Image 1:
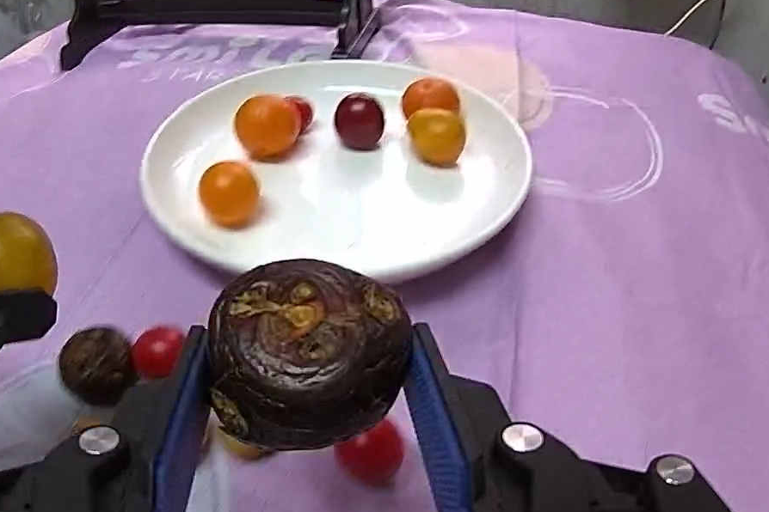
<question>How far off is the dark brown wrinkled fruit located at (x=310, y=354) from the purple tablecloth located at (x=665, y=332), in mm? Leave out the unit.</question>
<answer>228</answer>
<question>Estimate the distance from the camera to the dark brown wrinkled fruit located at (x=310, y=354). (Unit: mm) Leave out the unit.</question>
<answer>102</answer>
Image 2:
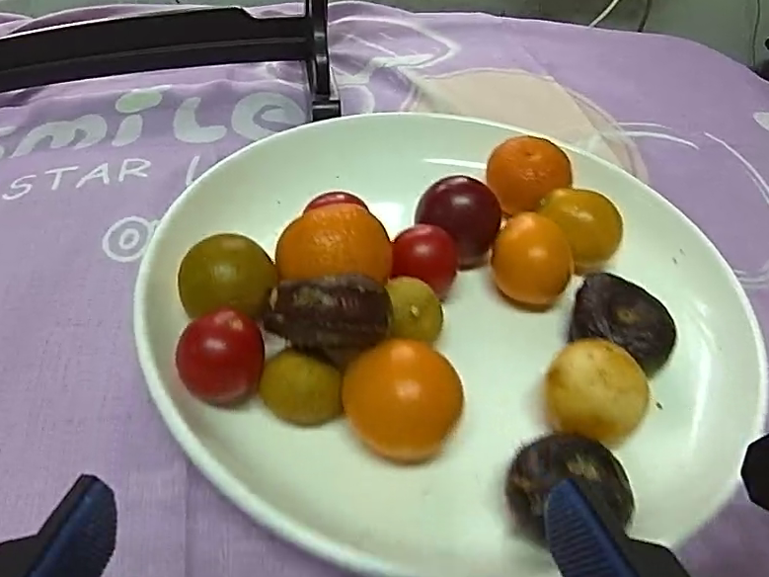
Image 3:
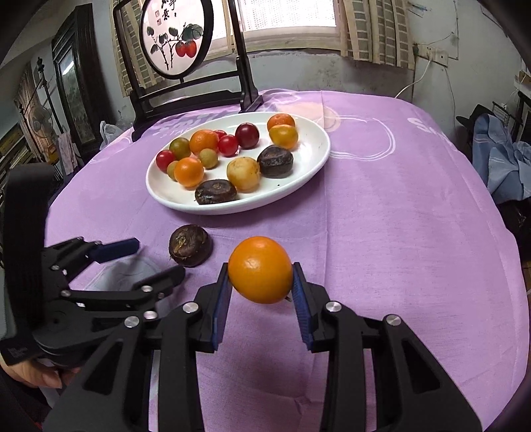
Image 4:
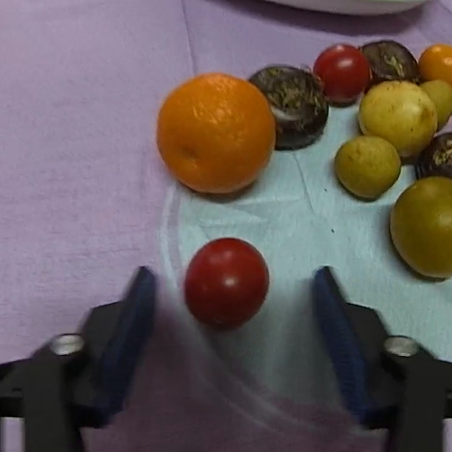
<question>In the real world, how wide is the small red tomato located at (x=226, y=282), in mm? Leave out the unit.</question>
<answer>28</answer>
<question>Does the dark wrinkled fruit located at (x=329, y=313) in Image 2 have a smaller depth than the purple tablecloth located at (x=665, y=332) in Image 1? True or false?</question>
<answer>True</answer>
